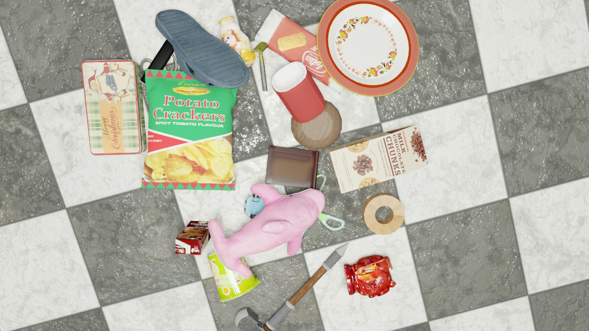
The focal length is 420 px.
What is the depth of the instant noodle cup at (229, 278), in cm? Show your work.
Opposite edges: (213, 251), (228, 301)
Physical size ≈ 11.7 cm
Apparent size = √((228 - 213)² + (301 - 251)²) = 52 px
Distance from the camera = focal length · physical size / apparent size = 420 · 11.7 / 52 = 94.5 cm
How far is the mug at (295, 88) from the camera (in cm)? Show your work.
Opposite edges: (283, 66), (314, 118)
Physical size ≈ 12.9 cm
Apparent size = √((314 - 283)² + (118 - 66)²) = 61 px
Distance from the camera = focal length · physical size / apparent size = 420 · 12.9 / 61 = 88.8 cm
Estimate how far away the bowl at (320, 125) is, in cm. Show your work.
Opposite edges: (295, 139), (340, 115)
Physical size ≈ 11.4 cm
Apparent size = √((340 - 295)² + (139 - 115)²) = 51 px
Distance from the camera = focal length · physical size / apparent size = 420 · 11.4 / 51 = 93.9 cm
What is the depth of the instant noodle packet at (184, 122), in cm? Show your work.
Opposite edges: (182, 71), (182, 188)
Physical size ≈ 25.2 cm
Apparent size = 188 - 71 = 117 px
Distance from the camera = focal length · physical size / apparent size = 420 · 25.2 / 117 = 90.5 cm
